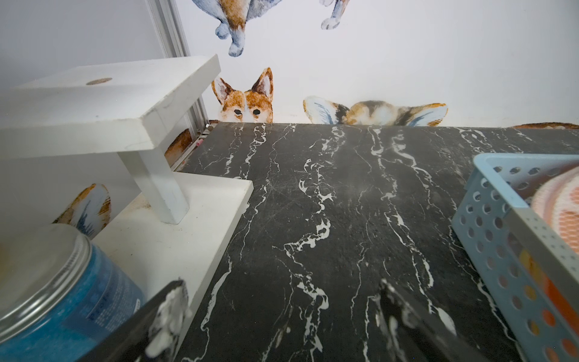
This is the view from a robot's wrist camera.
Query: Is the gap between the camera and the spot at pixel (243, 59) smaller than 7 inches? (Y/N)
Result: N
Query: Figure out whether the spot at pixel (239, 59) or the blue jar is nearer the camera. Tell me briefly.
Result: Looks like the blue jar.
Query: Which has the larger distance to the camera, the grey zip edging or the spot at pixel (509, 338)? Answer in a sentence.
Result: No grey zip edging in view, so I can't say.
